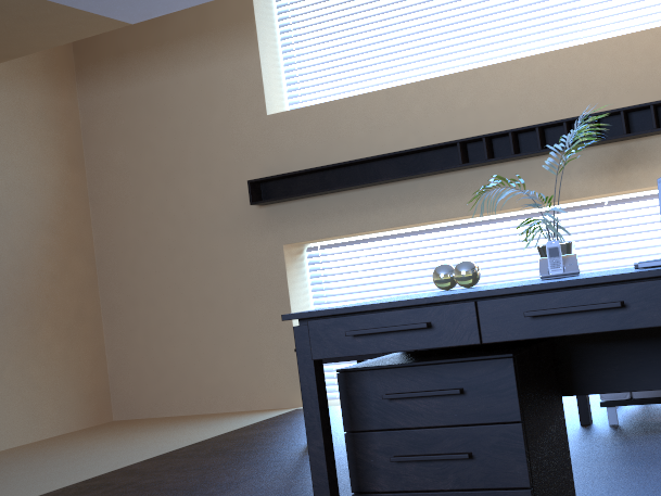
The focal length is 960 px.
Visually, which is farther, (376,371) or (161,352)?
(161,352)

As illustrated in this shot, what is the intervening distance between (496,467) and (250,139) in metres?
5.86

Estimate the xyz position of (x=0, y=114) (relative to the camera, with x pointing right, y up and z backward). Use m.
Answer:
(-2.87, 1.17, -8.57)

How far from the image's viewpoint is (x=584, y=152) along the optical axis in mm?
7068

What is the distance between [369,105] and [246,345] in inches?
93.5

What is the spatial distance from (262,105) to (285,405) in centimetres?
261

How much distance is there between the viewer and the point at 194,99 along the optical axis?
28.8 ft

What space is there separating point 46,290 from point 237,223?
182cm

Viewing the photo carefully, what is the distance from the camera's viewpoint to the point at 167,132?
8.92m

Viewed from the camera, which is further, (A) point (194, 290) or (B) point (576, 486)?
(A) point (194, 290)

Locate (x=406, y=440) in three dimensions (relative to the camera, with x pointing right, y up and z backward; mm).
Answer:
(249, -627, -3148)

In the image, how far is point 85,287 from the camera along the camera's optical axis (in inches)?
362

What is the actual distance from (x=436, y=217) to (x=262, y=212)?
1.65m

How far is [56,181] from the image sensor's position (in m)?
9.05

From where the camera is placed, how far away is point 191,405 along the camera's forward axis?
29.0ft

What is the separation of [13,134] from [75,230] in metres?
1.07

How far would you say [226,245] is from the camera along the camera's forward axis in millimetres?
8639

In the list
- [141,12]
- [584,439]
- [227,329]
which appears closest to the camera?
[584,439]

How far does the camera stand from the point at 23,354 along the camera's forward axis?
8447 mm

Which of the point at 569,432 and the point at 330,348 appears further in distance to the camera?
the point at 569,432

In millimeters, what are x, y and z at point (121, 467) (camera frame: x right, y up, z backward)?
(-1342, -1408, -6321)

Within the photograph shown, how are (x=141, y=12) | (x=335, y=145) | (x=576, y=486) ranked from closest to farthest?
1. (x=576, y=486)
2. (x=141, y=12)
3. (x=335, y=145)

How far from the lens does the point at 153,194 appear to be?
9.01 metres
